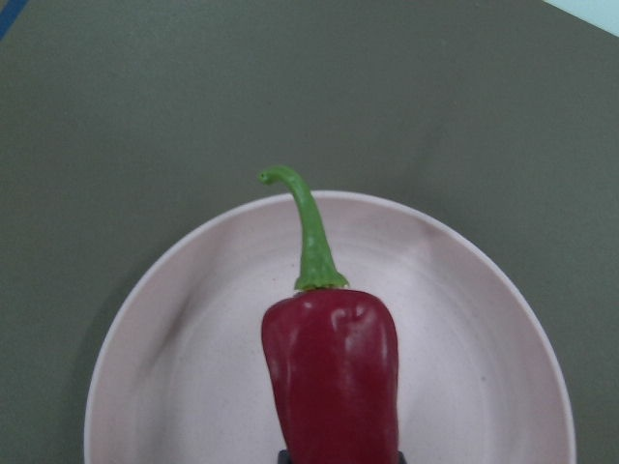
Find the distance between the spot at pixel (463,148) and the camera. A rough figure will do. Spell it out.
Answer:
twenty-two centimetres
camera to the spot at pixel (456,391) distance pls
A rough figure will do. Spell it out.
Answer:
twenty-one centimetres
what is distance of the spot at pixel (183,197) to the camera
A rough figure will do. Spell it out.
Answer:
twenty-two centimetres
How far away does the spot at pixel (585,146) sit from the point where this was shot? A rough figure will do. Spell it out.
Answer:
twenty-two centimetres
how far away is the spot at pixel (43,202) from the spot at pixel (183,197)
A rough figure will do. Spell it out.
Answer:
seven centimetres
